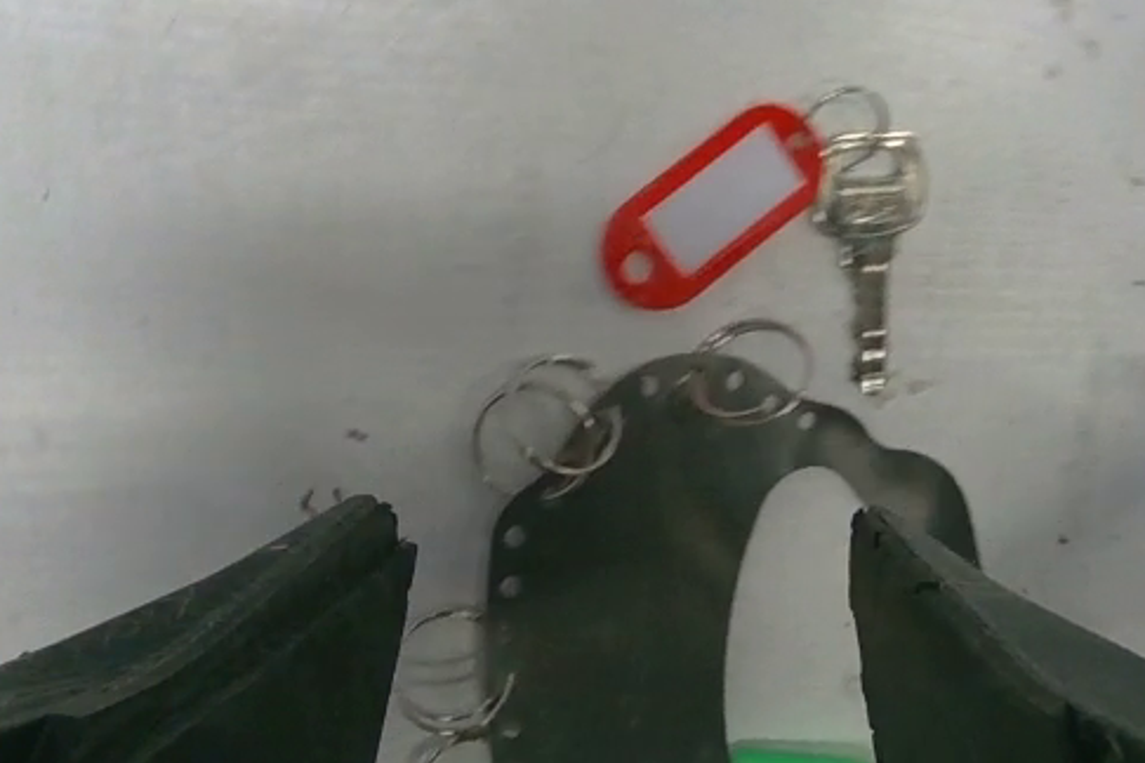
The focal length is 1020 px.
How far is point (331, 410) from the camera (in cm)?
17.9
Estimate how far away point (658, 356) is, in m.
0.20
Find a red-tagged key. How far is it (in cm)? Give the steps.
Position in the image: (733, 189)
Edges: (612, 287), (809, 130)
Size in the image = √((809 - 612)² + (287 - 130)²) = 252 px
Physical size ≈ 4.9 cm
Distance from the camera = focal length × physical size / size in the image = 1020 × 4.9 / 252 = 19.8 cm
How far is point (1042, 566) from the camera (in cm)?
24.2
